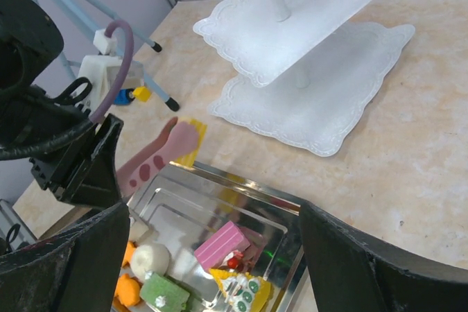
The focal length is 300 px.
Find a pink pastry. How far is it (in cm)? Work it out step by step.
Pixel: (229, 240)
Edge pixels: (201, 264), (240, 232)
Apparent size = sqrt((240 - 201)**2 + (264 - 232)**2) = 50 px
True size ~ 6.4 cm
Depth = focal length * true size / apparent size = 300 * 6.4 / 50 = 38.4 cm
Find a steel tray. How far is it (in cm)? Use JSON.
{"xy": [198, 197], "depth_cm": 47.1}
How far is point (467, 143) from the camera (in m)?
0.340
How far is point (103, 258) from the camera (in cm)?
11.3
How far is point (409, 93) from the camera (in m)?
0.402
